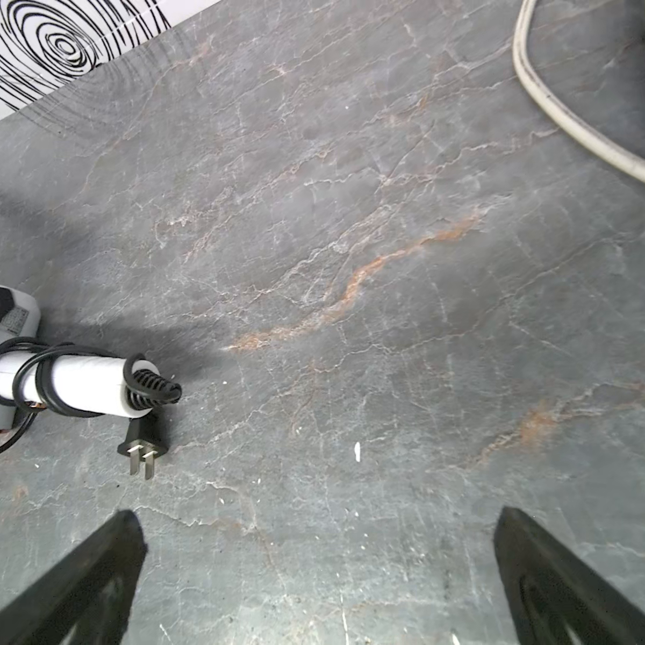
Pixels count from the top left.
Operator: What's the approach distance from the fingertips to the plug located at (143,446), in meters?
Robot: Something like 0.116 m.
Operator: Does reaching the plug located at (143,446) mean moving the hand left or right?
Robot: Easy: left.
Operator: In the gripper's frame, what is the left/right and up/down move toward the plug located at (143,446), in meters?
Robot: The gripper should go 0.119 m left and 0.089 m down.
